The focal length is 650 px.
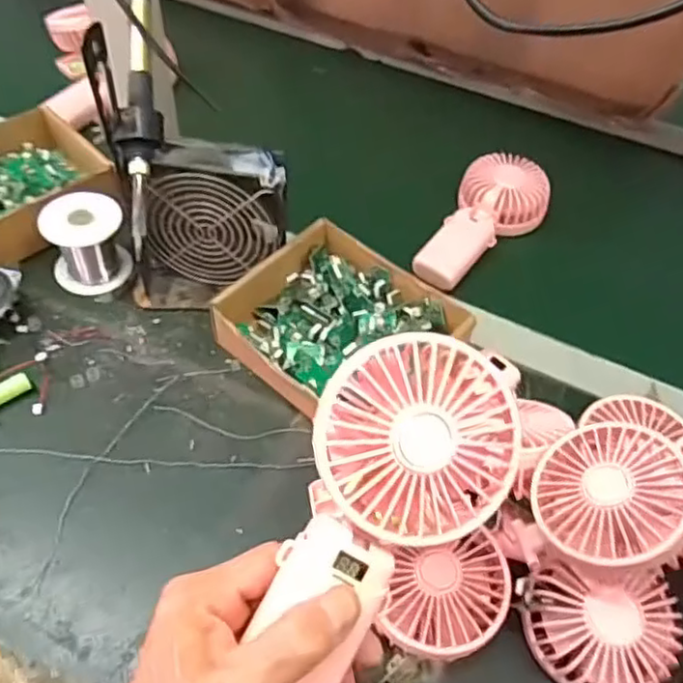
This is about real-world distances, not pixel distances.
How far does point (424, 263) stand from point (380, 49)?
39.1 centimetres

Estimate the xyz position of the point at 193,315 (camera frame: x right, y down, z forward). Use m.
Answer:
(-0.127, -0.023, 0.562)

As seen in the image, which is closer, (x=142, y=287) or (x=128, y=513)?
(x=128, y=513)

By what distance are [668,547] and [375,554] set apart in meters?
0.167

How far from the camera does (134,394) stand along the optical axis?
0.509 m

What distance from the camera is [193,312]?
0.565 m

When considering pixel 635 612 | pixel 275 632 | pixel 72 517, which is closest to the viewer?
pixel 275 632

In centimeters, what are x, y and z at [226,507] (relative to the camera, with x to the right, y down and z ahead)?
(-8.1, 11.6, 46.3)

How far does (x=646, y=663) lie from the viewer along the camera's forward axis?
1.229ft

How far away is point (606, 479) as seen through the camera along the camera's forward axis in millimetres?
374

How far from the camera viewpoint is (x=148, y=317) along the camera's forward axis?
55.6cm

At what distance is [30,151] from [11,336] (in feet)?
0.716

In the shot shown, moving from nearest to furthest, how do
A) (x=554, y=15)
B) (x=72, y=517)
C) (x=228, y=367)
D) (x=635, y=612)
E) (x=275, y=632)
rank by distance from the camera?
(x=275, y=632)
(x=635, y=612)
(x=72, y=517)
(x=228, y=367)
(x=554, y=15)

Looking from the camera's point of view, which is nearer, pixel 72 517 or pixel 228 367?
pixel 72 517

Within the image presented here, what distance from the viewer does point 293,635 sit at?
0.252m

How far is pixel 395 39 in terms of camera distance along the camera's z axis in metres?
0.822

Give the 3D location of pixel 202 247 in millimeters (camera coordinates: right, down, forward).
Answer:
(-116, -78, 541)

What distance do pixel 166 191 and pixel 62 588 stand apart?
11.46 inches

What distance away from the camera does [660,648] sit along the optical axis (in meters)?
0.378

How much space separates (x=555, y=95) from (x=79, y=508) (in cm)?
66.9

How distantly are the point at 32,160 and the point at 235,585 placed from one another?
0.510m

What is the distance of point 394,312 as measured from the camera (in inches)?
21.24
